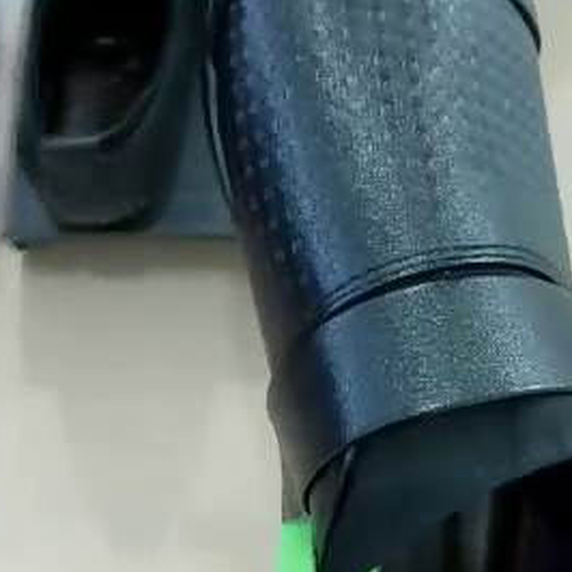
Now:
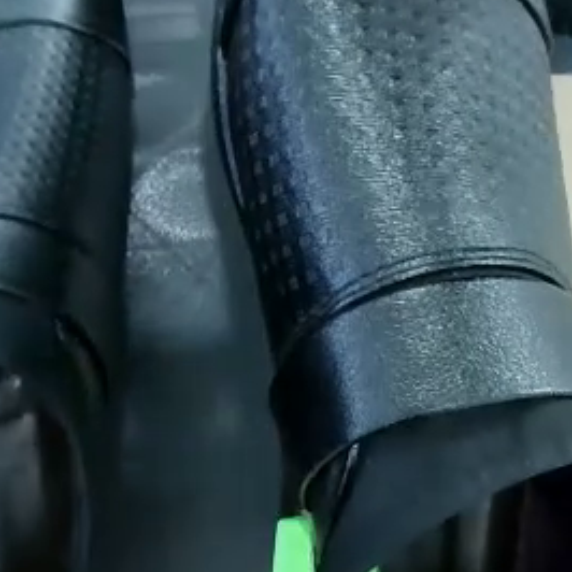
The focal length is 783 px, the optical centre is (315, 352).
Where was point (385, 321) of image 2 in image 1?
moved
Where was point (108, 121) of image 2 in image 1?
out of view
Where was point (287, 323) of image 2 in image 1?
on the gripper
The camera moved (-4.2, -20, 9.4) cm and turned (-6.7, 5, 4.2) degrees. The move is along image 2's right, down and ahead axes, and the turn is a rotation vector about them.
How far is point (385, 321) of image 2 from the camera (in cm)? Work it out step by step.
Same point in image 1: it moved, so can't triangulate
Depth ~ 12.1 cm
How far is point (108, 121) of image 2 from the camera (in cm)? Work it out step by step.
Same point in image 1: out of view, so can't triangulate
Depth ~ 22.3 cm
